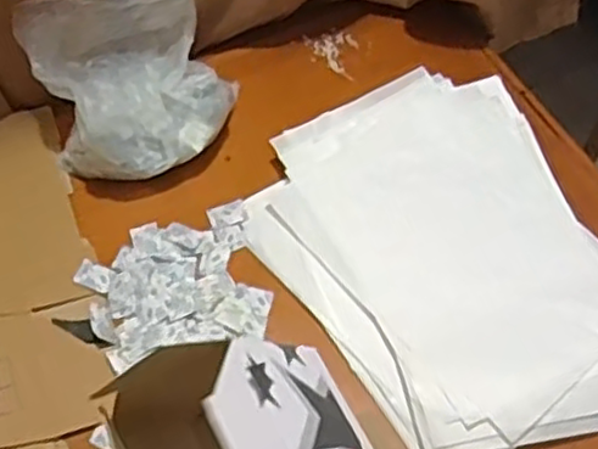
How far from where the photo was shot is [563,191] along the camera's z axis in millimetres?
901

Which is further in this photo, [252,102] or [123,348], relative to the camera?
[252,102]

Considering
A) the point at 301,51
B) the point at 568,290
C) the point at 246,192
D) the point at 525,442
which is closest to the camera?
the point at 525,442

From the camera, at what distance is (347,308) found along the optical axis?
80.9cm

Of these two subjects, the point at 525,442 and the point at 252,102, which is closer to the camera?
the point at 525,442

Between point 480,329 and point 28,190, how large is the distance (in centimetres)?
50.4

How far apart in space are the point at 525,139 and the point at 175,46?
0.411 meters

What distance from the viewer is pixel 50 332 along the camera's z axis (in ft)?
2.584

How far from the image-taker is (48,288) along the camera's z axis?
0.818 metres

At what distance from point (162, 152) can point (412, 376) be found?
0.358 meters

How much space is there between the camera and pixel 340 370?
783 mm

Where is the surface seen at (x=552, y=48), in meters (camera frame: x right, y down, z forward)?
(0.572, -0.399, 1.821)

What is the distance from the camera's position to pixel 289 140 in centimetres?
89.8

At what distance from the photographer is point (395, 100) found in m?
0.937

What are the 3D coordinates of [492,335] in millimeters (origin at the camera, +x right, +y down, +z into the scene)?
(189, 108, 785)

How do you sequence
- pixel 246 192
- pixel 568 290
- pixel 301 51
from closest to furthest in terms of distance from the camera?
pixel 568 290, pixel 246 192, pixel 301 51

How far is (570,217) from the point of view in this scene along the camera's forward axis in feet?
2.820

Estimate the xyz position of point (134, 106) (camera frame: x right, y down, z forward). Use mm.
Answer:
(-177, -127, 856)

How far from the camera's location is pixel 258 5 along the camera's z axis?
967 mm

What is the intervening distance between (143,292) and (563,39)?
1336 mm

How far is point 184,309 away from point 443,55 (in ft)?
1.515

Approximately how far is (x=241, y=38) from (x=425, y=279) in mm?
404

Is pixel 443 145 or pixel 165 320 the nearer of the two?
pixel 165 320
